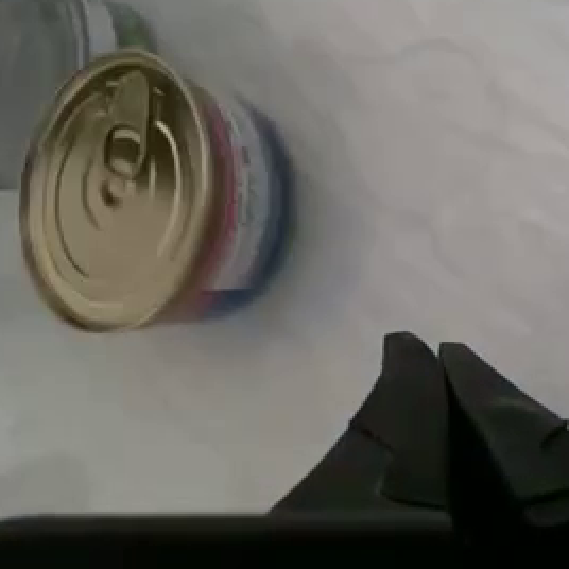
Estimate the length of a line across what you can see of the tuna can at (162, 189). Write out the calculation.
Physical span ≈ 8.0 cm
Endpoints: (87, 329), (212, 97)
Span in pixels = √((212 − 87)² + (329 − 97)²) = 264 px
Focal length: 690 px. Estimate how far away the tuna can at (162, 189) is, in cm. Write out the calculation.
Distance = focal length × physical span / span in pixels = 690 × 8.0 / 264 = 20.9 cm
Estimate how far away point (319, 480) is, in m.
0.06
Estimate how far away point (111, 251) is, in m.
0.21
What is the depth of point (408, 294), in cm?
20.3
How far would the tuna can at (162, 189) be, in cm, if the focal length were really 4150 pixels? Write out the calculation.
Distance = focal length × physical span / span in pixels = 4150 × 8.0 / 264 = 125.8 cm
